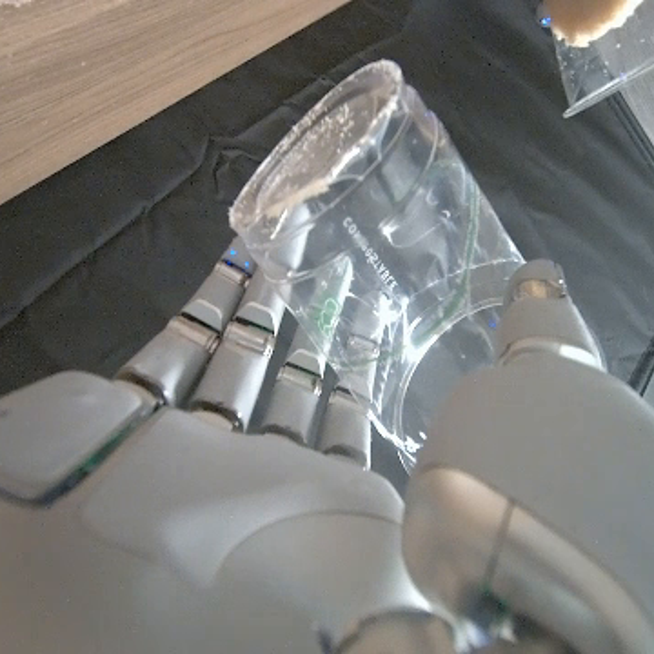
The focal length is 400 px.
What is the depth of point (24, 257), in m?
0.442
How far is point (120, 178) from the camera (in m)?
0.486
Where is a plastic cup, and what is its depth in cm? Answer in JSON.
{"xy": [364, 220], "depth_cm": 10.1}
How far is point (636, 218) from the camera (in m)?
0.876
